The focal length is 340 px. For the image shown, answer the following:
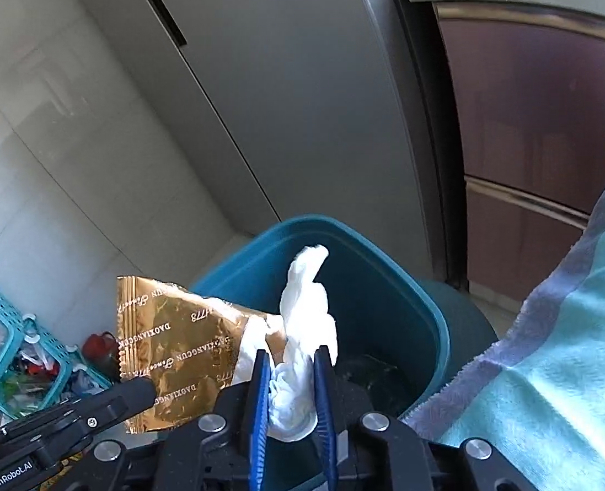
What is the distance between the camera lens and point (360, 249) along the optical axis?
0.770ft

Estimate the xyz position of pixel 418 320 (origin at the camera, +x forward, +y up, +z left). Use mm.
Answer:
(195, -45, -71)

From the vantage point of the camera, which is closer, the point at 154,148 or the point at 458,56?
the point at 458,56

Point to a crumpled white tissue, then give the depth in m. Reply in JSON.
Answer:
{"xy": [305, 330], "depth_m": 0.134}

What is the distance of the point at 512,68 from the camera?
364 millimetres

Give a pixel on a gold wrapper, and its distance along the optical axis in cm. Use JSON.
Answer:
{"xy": [181, 352], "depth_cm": 16.1}

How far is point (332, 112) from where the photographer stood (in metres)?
0.564

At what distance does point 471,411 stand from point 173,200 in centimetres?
129.9

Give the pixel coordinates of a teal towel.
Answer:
(589, 336)

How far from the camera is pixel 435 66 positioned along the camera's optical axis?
0.475 metres

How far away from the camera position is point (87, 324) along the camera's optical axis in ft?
3.635

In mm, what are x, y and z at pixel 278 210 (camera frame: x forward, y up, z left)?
(1028, 108, 73)

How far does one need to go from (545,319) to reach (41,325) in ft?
4.520

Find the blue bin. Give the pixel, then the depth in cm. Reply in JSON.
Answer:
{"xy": [385, 303], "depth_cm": 23.8}

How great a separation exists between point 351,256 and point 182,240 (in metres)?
1.194

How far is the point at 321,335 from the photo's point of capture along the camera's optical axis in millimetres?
134

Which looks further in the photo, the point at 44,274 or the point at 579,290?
the point at 44,274

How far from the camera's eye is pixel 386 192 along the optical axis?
633mm

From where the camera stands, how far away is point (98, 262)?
109.2cm

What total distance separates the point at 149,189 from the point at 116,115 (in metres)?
0.313

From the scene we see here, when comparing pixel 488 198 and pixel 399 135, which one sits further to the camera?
pixel 488 198
